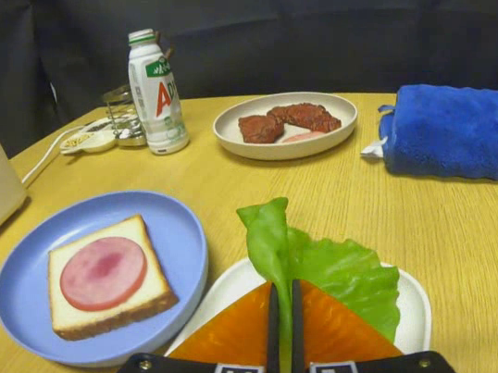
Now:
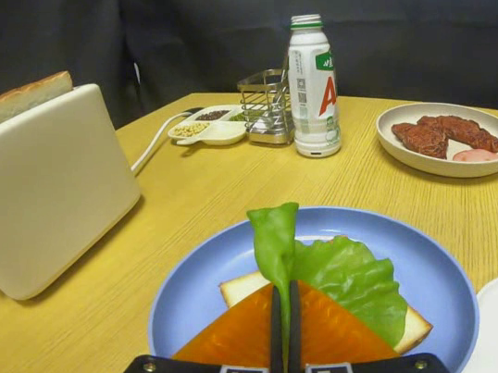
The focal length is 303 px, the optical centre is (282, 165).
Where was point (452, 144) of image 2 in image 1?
[289, 130]
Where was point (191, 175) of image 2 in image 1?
[69, 178]
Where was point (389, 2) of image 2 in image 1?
[259, 3]
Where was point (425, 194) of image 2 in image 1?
[241, 178]
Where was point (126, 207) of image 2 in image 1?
[14, 206]
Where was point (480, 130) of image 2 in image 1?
[323, 112]
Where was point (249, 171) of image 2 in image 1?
[108, 171]
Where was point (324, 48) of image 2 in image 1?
[155, 58]
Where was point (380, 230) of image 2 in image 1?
[165, 208]
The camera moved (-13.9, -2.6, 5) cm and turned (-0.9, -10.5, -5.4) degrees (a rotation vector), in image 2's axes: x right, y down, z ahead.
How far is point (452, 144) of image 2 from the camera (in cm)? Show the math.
In image 1: (289, 130)
Lens distortion: too large to triangulate
Depth ≈ 38.4 cm
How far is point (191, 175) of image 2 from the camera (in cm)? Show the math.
In image 1: (69, 178)
Lens distortion: too large to triangulate
Depth ≈ 40.1 cm
